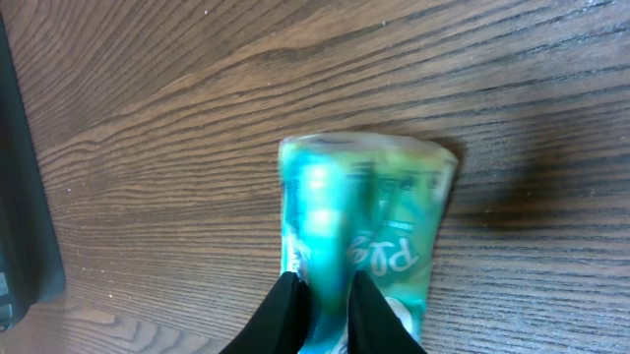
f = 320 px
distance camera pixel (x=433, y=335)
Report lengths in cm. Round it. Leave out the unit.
13
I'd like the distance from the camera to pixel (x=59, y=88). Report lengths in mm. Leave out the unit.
270
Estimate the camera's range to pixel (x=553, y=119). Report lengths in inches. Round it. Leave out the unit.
4
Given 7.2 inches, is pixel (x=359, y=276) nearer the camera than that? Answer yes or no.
Yes
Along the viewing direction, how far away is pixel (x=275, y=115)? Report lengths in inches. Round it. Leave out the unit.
6
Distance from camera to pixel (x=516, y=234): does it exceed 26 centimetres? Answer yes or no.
No
